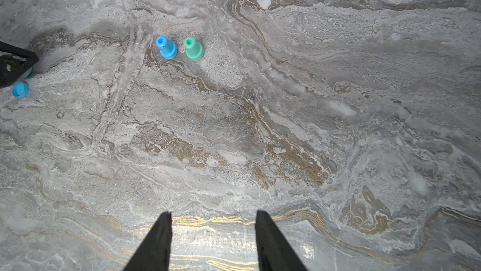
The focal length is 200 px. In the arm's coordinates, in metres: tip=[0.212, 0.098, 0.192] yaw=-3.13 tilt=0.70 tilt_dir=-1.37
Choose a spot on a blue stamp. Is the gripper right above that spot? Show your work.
Blue stamp: pixel (166, 46)
Where the gripper would land: (238, 181)
Error right in the picture ≈ -0.098 m
Error up in the picture ≈ 0.174 m
Picture right, in the arm's axes = (cos(yaw), sin(yaw)) = (cos(-3.13), sin(-3.13)) = (-1.000, -0.012)
Picture up, in the arm's axes = (-sin(yaw), cos(yaw)) = (0.012, -1.000)
Move = error right × picture right + error up × picture up = -0.098 × (-1.000, -0.012) + 0.174 × (0.012, -1.000) = (0.100, -0.173) m
Target = tip + move = (0.212, 0.098) + (0.100, -0.173) = (0.312, -0.075) m
Distance to move = √(0.100² + (-0.173)²) = 0.200 m
Lined up (within 0.02 m)? 0.200 ≥ 0.02, so no
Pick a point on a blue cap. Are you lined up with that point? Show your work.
Blue cap: pixel (20, 89)
Where the gripper would land: (238, 181)
Error right in the picture ≈ -0.378 m
Error up in the picture ≈ 0.135 m
Picture right, in the arm's axes = (cos(yaw), sin(yaw)) = (cos(-3.13), sin(-3.13)) = (-1.000, -0.012)
Picture up, in the arm's axes = (-sin(yaw), cos(yaw)) = (0.012, -1.000)
Move = error right × picture right + error up × picture up = -0.378 × (-1.000, -0.012) + 0.135 × (0.012, -1.000) = (0.380, -0.130) m
Target = tip + move = (0.212, 0.098) + (0.380, -0.130) = (0.592, -0.032) m
Distance to move = √(0.380² + (-0.130)²) = 0.402 m
Lined up (within 0.02 m)? 0.402 ≥ 0.02, so no
